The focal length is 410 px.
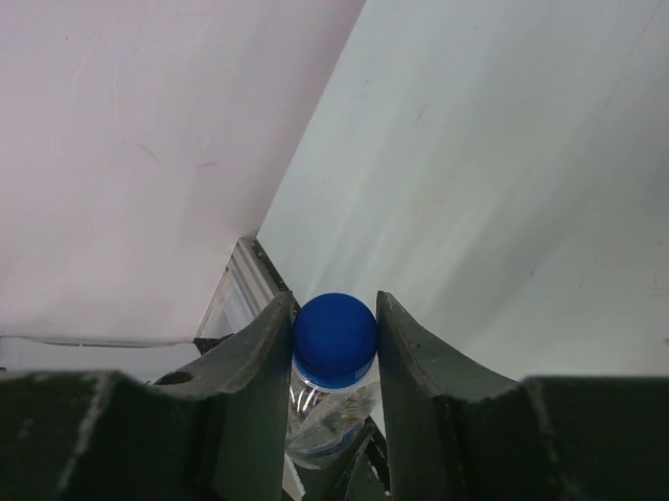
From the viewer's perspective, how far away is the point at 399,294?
468 millimetres

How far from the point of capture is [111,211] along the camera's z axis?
685 mm

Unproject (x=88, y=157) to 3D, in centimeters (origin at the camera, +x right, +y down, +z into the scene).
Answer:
(-38.8, -14.9, 62.7)

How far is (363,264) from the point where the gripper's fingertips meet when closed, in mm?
379

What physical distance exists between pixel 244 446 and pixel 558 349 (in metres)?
0.321

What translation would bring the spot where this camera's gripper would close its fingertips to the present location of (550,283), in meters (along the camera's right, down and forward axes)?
(0.178, 0.008, 0.190)

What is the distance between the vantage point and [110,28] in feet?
1.831

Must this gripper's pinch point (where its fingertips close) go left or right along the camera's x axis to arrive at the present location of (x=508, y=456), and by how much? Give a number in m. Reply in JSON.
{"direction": "right", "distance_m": 0.018}

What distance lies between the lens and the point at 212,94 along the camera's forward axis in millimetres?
663

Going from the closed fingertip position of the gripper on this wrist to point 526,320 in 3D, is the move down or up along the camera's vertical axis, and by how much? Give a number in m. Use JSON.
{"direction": "down", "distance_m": 0.041}

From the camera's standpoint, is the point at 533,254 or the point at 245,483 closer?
the point at 245,483

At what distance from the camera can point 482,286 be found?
1.272ft

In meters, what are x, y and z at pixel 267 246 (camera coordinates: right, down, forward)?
(-0.130, -0.012, 0.738)

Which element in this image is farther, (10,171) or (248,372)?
(10,171)

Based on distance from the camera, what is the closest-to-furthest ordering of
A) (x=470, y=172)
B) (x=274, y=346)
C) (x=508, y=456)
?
1. (x=508, y=456)
2. (x=274, y=346)
3. (x=470, y=172)

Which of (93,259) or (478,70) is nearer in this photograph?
(478,70)

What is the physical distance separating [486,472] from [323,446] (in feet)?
0.807

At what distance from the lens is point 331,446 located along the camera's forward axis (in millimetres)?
271

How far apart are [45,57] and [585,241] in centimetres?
68.0

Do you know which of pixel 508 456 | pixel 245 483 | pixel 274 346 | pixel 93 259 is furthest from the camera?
pixel 93 259

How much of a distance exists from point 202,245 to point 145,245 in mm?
102

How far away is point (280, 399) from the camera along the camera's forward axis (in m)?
0.111

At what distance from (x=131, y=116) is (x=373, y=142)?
378 mm

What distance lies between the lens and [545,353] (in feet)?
1.087

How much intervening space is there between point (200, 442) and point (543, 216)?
36.4 centimetres

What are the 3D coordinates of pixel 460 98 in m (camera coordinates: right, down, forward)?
(0.135, -0.173, 0.454)

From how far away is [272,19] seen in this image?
0.644m
